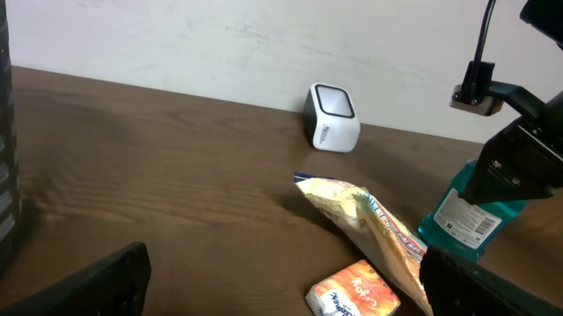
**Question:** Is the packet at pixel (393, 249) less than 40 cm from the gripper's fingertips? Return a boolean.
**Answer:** true

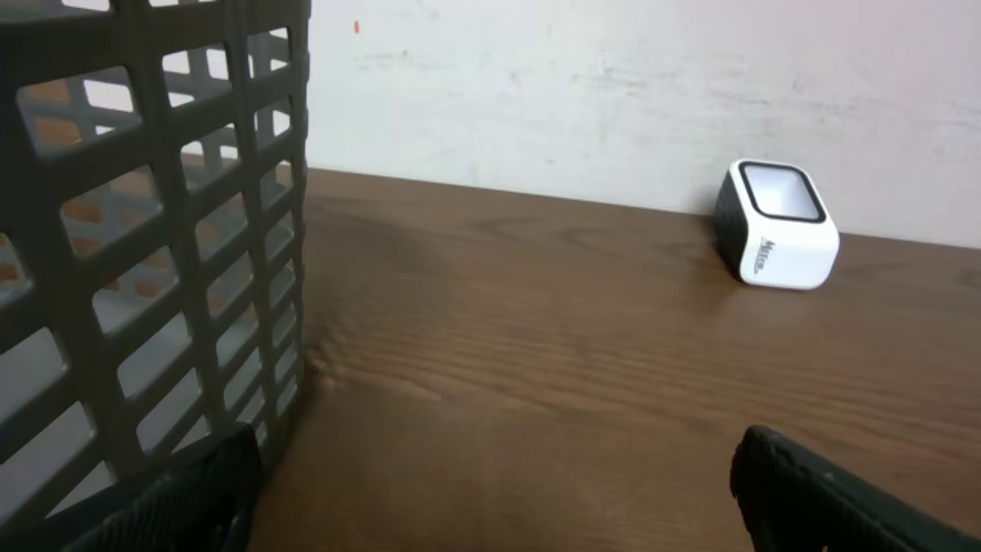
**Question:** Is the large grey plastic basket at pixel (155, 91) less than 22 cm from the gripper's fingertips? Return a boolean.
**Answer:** true

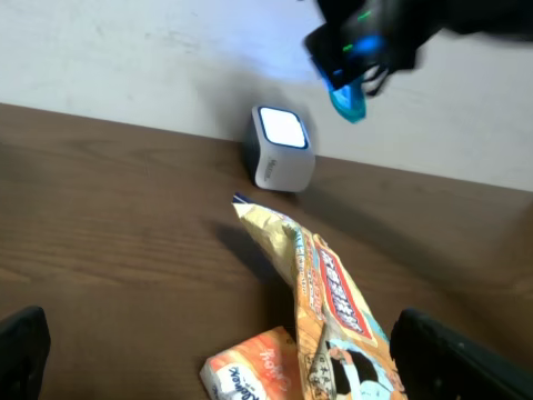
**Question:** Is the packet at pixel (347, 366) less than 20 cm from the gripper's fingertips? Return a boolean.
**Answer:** true

